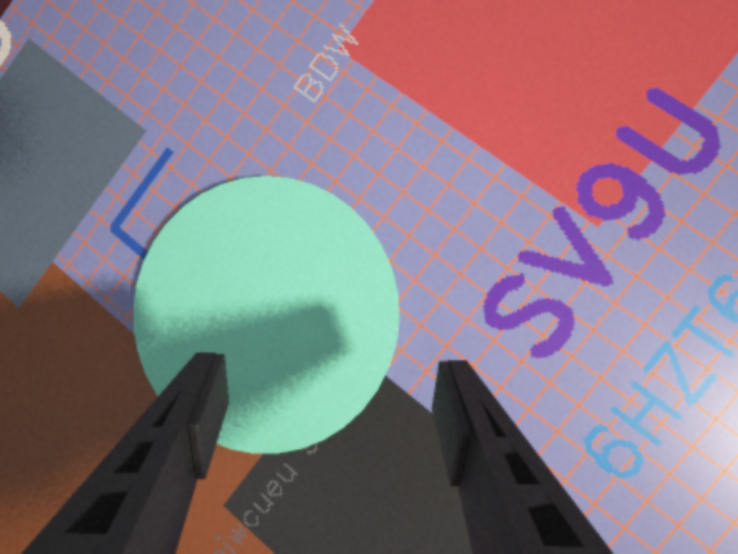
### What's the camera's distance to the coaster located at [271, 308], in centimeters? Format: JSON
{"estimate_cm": 15.3}

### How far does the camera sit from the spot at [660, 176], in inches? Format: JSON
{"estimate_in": 5.8}

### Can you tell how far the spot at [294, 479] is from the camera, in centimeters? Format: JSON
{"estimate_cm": 15.4}

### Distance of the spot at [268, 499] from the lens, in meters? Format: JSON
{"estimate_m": 0.154}

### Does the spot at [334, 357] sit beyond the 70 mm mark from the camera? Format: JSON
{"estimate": true}

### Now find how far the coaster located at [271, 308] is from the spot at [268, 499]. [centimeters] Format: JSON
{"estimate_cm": 6.3}

